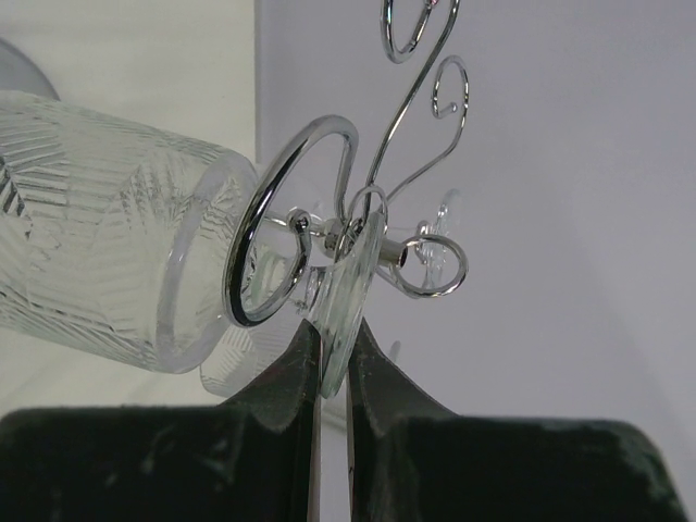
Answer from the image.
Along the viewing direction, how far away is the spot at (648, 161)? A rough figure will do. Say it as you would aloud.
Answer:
Forty-seven centimetres.
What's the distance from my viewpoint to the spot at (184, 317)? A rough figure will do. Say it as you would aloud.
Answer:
Ten centimetres.
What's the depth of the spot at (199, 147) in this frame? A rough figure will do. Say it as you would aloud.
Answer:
Eleven centimetres.
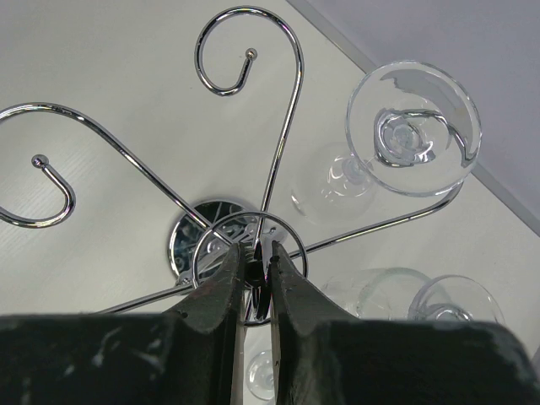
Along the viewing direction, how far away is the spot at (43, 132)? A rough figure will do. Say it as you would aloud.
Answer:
Forty-four centimetres.
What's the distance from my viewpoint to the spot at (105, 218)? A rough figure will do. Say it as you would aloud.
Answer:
Forty-five centimetres.
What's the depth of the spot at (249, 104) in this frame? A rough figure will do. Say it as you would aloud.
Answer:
Fifty centimetres.
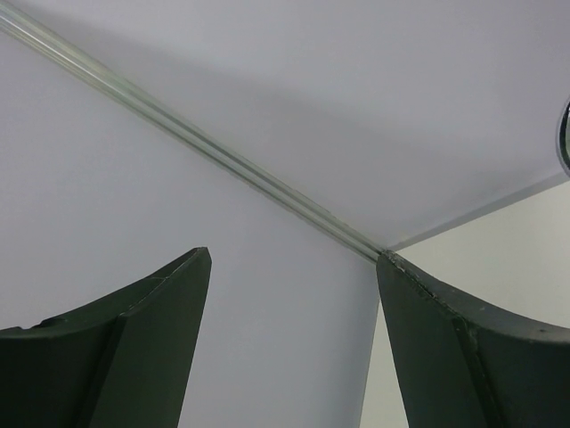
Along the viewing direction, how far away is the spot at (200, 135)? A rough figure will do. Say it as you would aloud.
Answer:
Sixty-five centimetres.
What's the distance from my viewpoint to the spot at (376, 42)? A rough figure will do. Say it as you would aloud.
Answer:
Forty-four centimetres.
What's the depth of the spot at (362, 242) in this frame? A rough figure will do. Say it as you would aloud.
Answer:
Seventy-six centimetres.
